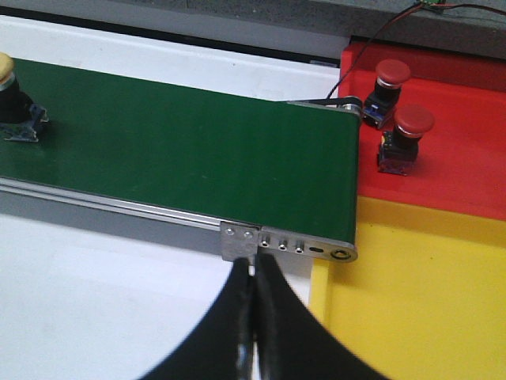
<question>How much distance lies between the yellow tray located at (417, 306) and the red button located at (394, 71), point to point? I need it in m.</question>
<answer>approx 0.245 m</answer>
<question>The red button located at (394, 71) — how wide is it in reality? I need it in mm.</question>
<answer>35 mm or so.</answer>
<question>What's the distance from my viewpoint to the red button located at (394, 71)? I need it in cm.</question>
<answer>42.9 cm or so.</answer>
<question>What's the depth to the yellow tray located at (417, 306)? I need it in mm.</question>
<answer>It's about 353 mm away.</answer>
